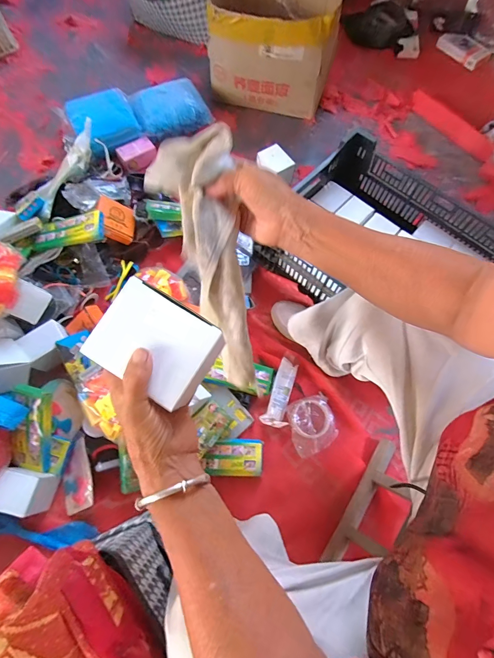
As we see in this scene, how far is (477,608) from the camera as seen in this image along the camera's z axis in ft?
0.532

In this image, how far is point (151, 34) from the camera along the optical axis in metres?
1.253

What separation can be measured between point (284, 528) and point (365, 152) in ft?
3.100

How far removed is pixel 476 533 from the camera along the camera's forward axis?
7.74 inches

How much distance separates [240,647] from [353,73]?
1.482 metres

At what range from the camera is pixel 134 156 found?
980 mm

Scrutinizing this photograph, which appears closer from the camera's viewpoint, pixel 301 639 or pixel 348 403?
pixel 301 639

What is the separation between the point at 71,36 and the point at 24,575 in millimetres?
1729

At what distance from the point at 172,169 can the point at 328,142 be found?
0.954m

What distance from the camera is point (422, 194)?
2.702 ft

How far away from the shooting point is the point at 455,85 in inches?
48.69

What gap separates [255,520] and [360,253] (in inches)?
13.86

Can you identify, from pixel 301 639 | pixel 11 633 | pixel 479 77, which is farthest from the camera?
pixel 479 77

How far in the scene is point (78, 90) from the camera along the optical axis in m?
1.125

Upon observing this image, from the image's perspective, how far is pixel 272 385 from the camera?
0.769 m

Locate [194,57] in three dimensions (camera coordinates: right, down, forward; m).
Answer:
(-0.201, -1.041, 1.233)

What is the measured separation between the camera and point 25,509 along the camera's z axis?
2.004 feet

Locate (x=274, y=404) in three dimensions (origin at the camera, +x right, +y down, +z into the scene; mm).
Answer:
(63, 173, 735)

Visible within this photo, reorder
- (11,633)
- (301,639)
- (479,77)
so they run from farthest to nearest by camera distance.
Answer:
1. (479,77)
2. (11,633)
3. (301,639)

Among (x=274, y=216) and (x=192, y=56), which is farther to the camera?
(x=192, y=56)

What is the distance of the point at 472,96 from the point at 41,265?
1.620 meters

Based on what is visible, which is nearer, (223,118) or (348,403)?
(348,403)

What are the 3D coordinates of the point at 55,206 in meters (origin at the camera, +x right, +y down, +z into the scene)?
(-0.485, -0.312, 0.817)
